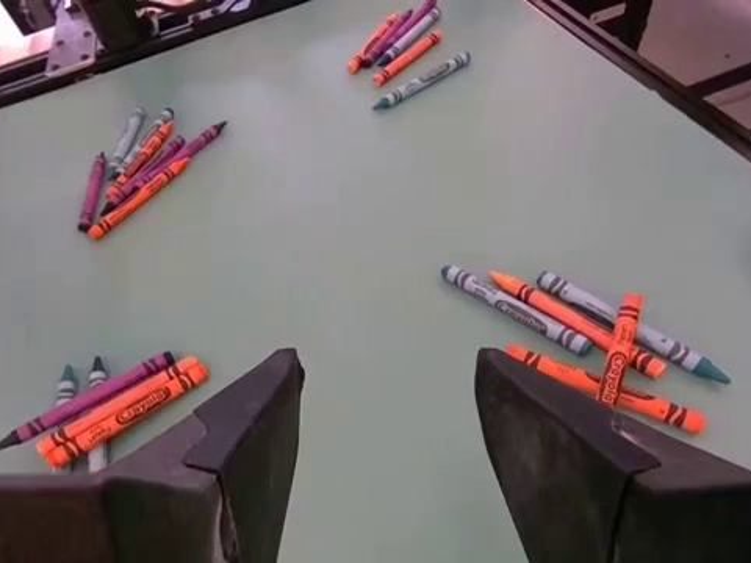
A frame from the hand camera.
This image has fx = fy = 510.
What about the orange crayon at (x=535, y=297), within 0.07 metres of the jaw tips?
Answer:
no
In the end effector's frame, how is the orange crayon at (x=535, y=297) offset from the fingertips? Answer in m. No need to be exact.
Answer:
Move the gripper 0.09 metres right, 0.04 metres down and 0.15 metres forward.
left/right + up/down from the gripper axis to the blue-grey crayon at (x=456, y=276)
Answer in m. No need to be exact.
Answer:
Shift 0.05 metres right and 0.04 metres down.
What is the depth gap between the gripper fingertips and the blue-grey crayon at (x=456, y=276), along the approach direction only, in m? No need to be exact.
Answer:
Estimated 0.17 metres.
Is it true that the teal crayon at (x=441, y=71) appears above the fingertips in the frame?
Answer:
Yes.
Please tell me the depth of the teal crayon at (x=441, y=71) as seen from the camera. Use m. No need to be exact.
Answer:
Around 0.41 metres.
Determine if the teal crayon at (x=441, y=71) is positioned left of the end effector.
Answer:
no
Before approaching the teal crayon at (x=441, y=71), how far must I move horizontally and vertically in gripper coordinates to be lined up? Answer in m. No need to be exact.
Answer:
Aligning the claw with the teal crayon at (x=441, y=71) in the end effector's frame takes 0.07 metres right and 0.08 metres up.
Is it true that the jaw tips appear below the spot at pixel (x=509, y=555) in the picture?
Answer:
No.
